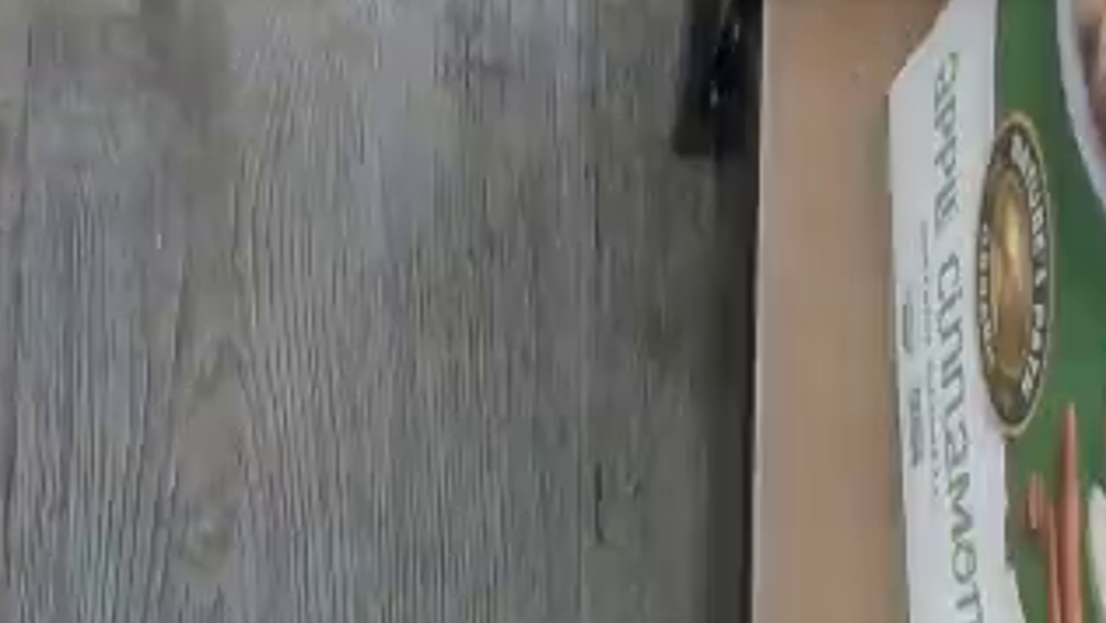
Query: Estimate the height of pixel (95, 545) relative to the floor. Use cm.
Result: 0.0 cm
